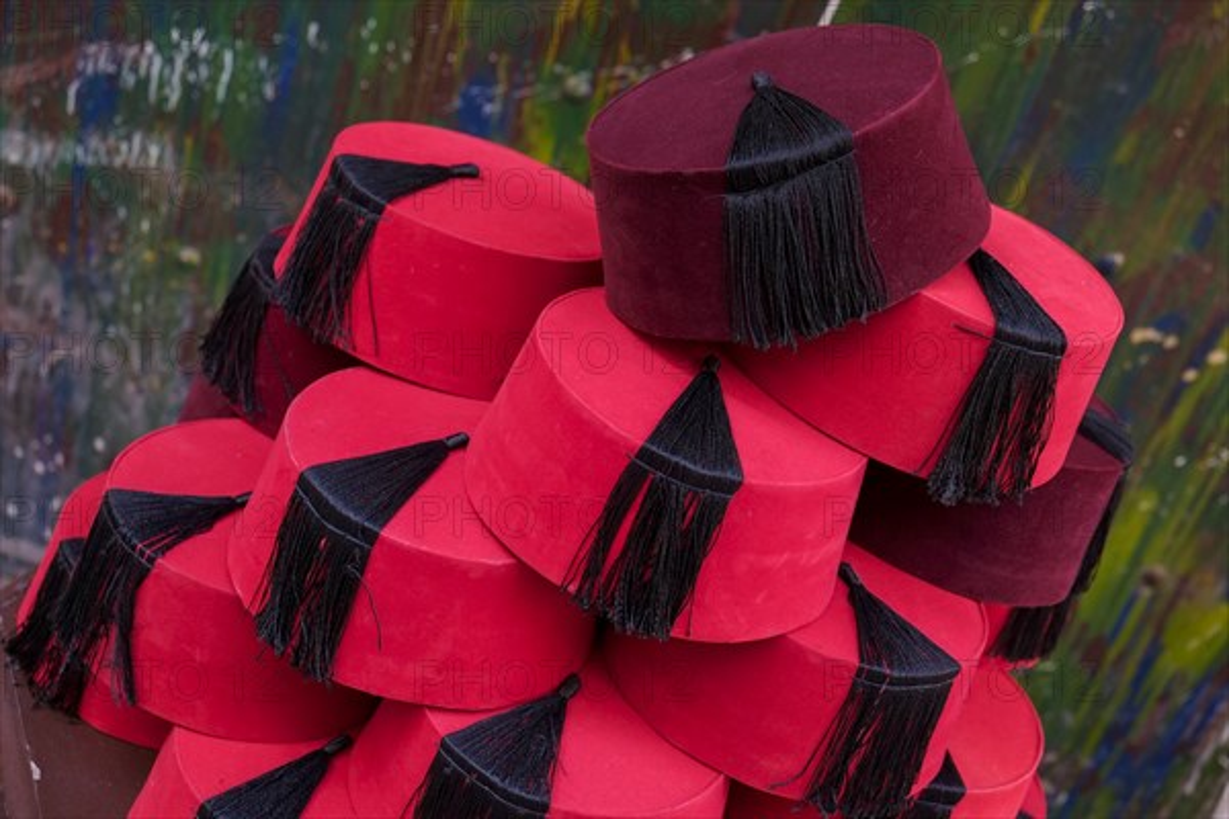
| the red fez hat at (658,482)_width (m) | 0.18 |
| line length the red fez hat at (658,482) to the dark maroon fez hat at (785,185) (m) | 0.15 |
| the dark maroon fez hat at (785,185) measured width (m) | 0.17 |
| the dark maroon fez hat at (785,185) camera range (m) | 0.91 |
